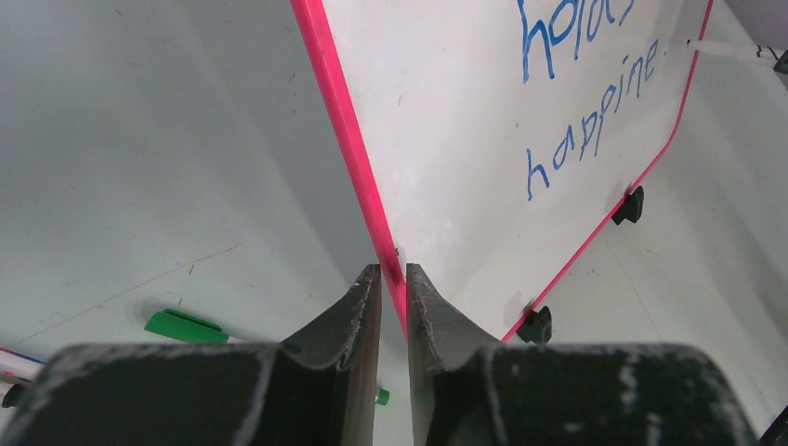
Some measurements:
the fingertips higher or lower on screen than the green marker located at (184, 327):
Higher.
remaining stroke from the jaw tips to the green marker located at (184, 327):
3 centimetres.
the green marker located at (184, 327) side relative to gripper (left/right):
Left.
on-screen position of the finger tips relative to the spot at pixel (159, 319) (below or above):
Above.
